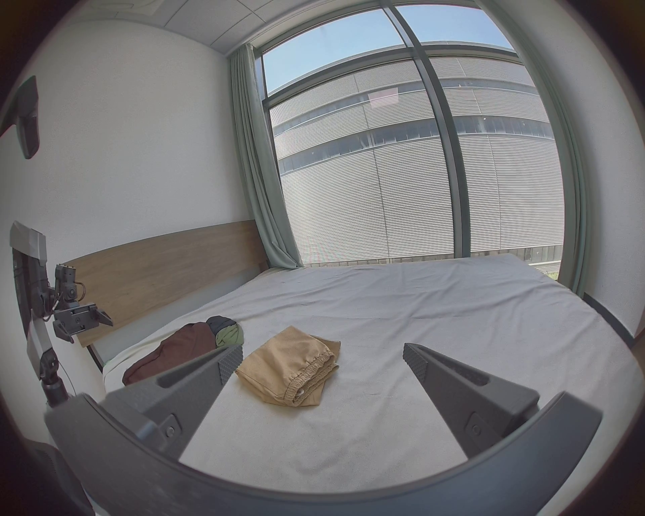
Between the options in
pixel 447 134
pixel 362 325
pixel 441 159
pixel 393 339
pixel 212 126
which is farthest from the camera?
pixel 212 126

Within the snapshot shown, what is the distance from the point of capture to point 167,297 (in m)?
0.78

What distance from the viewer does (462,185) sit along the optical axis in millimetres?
875

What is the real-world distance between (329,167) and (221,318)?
1.26 metres

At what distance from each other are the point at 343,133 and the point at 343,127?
54 mm

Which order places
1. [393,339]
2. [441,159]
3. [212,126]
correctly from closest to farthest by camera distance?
[393,339]
[441,159]
[212,126]

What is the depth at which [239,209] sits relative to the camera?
55.40 inches

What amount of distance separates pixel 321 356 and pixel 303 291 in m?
0.56

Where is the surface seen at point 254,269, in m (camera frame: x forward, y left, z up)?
(1.451, 0.584, -0.099)

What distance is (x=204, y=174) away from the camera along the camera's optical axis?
109.8 cm

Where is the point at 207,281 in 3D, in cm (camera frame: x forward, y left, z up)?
(104.2, 77.2, -15.4)

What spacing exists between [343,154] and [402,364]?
4.510 ft

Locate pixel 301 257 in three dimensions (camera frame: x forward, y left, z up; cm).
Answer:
(154.7, 17.8, 1.2)

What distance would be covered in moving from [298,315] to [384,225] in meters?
0.94

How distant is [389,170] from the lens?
1.15 meters

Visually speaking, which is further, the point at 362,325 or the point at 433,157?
the point at 433,157

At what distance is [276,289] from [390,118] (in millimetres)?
1471

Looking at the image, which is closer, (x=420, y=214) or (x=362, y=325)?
(x=362, y=325)

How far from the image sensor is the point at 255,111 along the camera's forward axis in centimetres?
119.1

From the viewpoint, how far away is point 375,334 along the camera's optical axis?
1.666ft

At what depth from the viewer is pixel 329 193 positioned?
1.34 metres

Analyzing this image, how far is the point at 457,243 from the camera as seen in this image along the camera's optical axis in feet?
3.45
